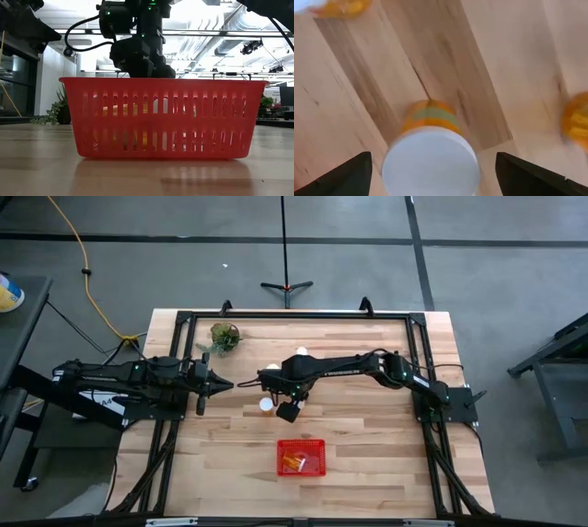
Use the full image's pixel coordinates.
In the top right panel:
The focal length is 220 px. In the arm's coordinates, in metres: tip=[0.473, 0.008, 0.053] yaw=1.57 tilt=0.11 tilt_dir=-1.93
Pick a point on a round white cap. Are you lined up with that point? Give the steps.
Round white cap: at (431, 165)
Going straight down, the gripper lands at: (436, 160)
Gap right in the picture ≈ -0.002 m
Gap up in the picture ≈ 0.003 m
Picture right, in the arm's axes = (cos(yaw), sin(yaw)) = (cos(1.57), sin(1.57)) = (0.001, 1.000)
Picture up, in the arm's axes = (-sin(yaw), cos(yaw)) = (-1.000, 0.001)
Move = gap right × picture right + gap up × picture up = -0.002 × (0.001, 1.000) + 0.003 × (-1.000, 0.001) = (-0.003, -0.002) m
Target = tip + move = (0.473, 0.008) + (-0.003, -0.002) = (0.470, 0.006) m
Length of the move = √((-0.003)² + (-0.002)²) = 0.004 m
Lined up (within 0.02 m)? 0.004 < 0.02, so yes
